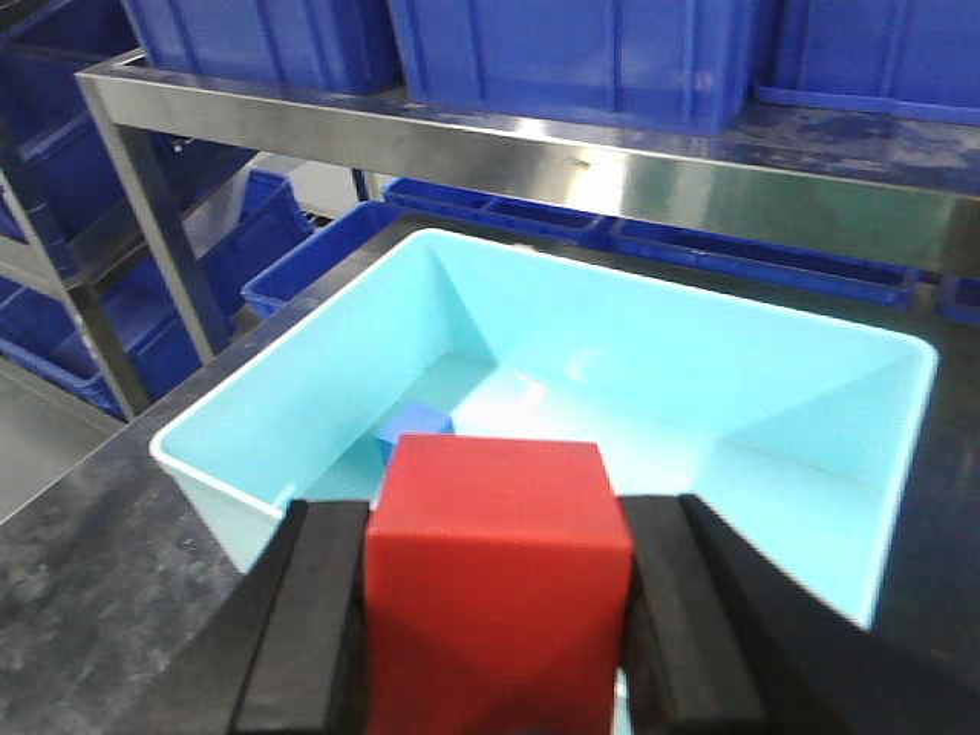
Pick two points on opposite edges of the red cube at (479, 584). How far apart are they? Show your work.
Real size ≈ 3.3 cm
Endpoints: (363, 584), (630, 584)
Size in pixels = 630 − 363 = 267 px
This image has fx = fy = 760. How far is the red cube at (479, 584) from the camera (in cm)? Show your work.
Depth = focal length × real size / size in pixels = 760 × 3.3 / 267 = 9.4 cm
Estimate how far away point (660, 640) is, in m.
0.082
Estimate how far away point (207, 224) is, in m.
1.502
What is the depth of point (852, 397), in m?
0.408
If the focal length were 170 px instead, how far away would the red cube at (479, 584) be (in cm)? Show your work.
Depth = focal length × real size / size in pixels = 170 × 3.3 / 267 = 2.1 cm
